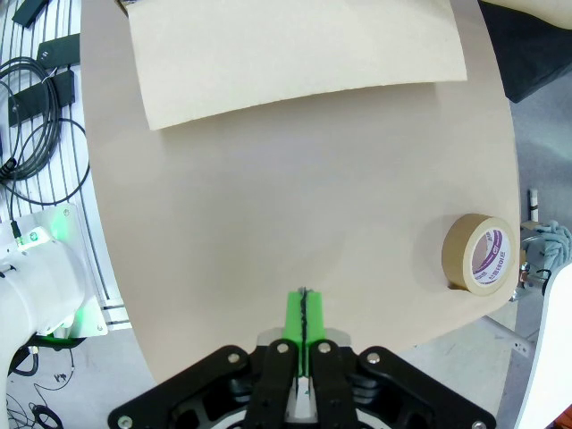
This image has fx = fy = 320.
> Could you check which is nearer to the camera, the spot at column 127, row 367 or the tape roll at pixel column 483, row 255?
tape roll at pixel column 483, row 255
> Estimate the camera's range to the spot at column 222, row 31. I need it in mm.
230
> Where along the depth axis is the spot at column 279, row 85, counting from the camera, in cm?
25
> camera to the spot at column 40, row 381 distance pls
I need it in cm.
122
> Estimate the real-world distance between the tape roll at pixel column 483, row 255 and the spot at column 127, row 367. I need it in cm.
152
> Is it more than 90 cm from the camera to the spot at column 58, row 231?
nope
